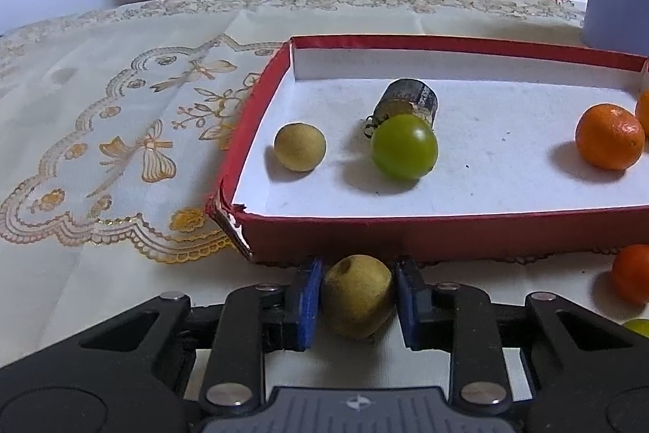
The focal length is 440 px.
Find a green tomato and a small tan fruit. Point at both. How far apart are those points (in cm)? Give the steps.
Green tomato: pixel (405, 146), depth ≈ 21.5 cm
Small tan fruit: pixel (298, 144), depth ≈ 22.3 cm
Gap in the image plane ≈ 5.4 cm
Depth gap = 22.3 - 21.5 = 0.8 cm
Straight-line distance = sqrt(gap in the image plane^2 + depth gap^2) = sqrt(5.4^2 + 0.8^2) = 5.5 cm
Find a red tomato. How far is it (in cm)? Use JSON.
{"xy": [640, 267], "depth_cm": 15.2}
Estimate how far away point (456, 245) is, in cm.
17.2
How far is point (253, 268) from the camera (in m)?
0.180
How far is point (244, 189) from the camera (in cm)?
19.6
